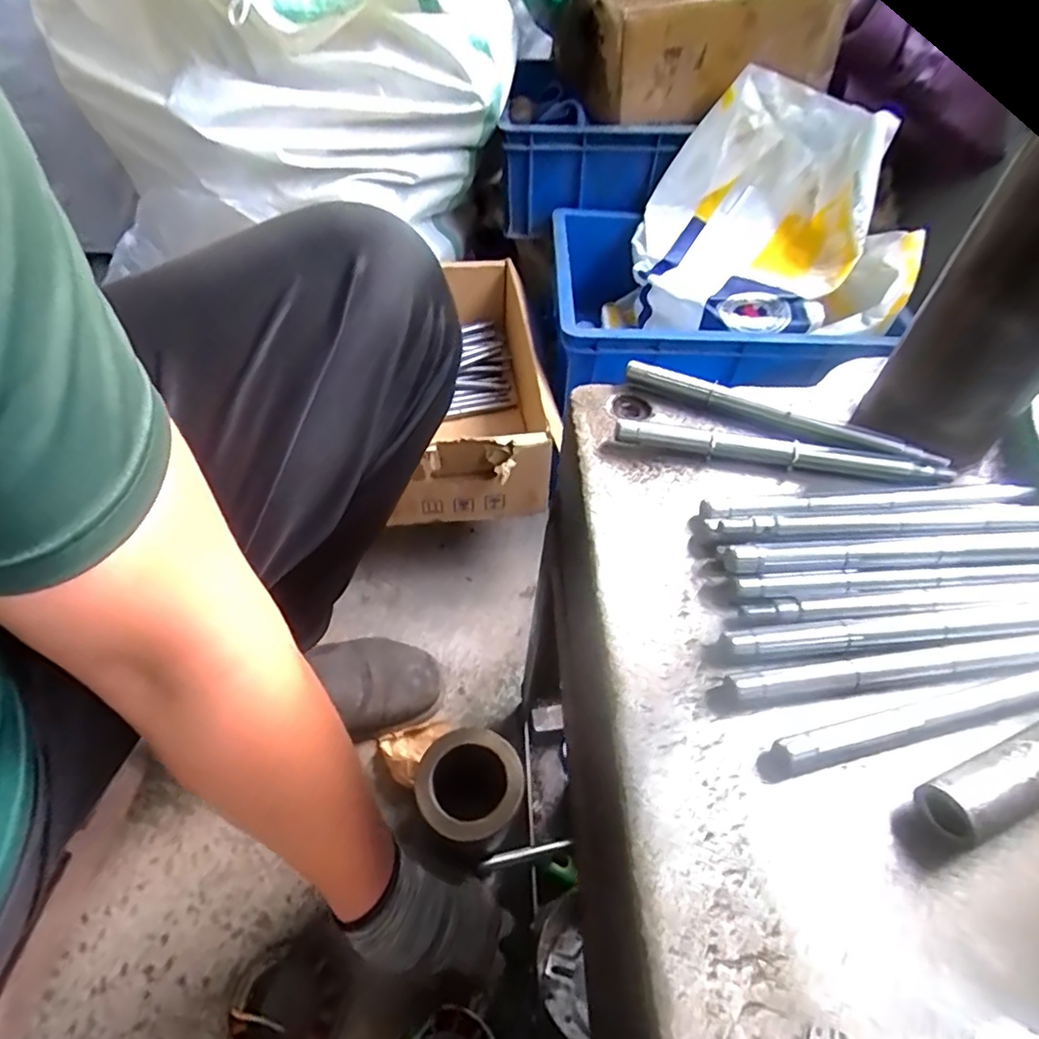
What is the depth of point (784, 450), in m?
0.296
